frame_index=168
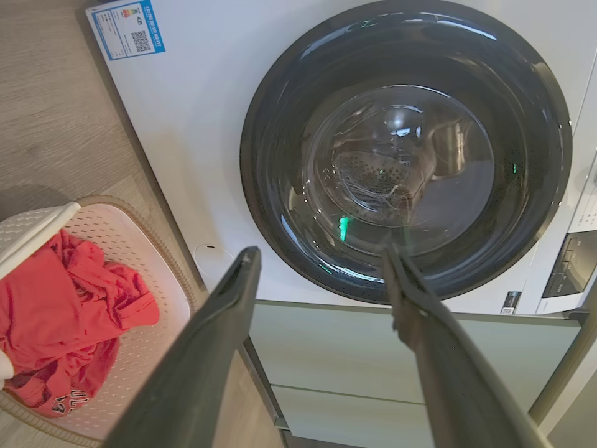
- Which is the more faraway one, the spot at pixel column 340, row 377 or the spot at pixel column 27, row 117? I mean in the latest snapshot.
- The spot at pixel column 340, row 377 sits farther back.
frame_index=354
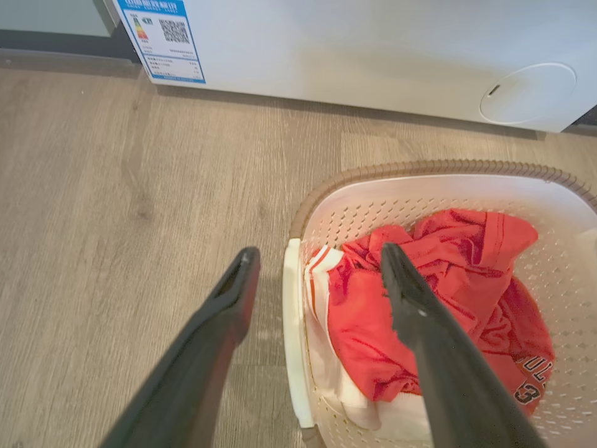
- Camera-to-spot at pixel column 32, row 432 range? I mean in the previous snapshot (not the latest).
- The camera is 445 mm from the spot at pixel column 32, row 432.
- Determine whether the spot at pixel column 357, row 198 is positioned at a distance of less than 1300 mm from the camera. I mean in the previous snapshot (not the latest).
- Yes.
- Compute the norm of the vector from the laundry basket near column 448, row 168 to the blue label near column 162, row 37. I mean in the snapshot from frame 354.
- Somewhere around 332 mm.
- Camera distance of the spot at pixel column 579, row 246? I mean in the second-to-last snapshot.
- 438 mm.
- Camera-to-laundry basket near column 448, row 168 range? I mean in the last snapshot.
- About 254 mm from the camera.
